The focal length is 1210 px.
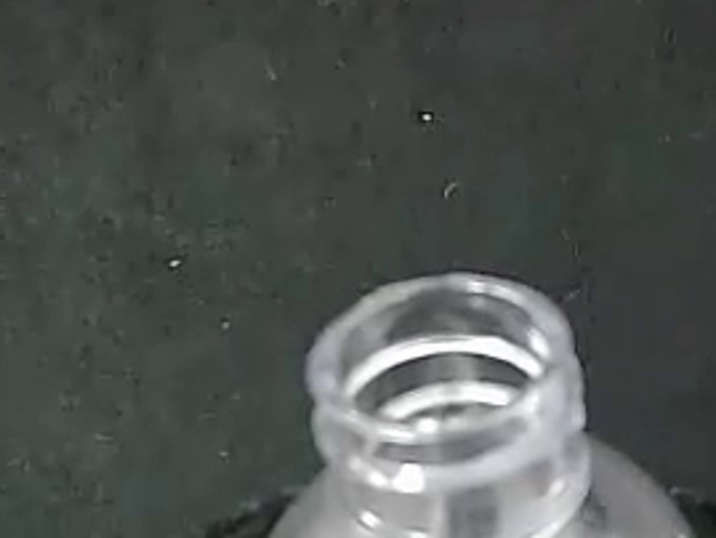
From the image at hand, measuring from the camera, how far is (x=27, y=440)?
0.225 meters

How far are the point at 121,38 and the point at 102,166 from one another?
0.021 m

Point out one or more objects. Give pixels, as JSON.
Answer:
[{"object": "uncapped clear plastic bottle", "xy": [448, 403]}]

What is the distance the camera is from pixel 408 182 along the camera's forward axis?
205 mm

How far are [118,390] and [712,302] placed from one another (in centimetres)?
10.6

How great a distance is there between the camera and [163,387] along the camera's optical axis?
0.722 ft

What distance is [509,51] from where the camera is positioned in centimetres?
19.8

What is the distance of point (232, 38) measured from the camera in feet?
0.664

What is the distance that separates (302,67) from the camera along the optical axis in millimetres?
202

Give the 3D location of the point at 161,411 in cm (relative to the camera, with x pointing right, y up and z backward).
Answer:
(-3.5, -2.6, -22.1)

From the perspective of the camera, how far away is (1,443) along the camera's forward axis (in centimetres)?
22.6

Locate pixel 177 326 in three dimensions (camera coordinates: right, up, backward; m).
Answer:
(-0.031, -0.010, -0.217)

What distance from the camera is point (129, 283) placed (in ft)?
0.707

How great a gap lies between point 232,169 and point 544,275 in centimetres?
5.5
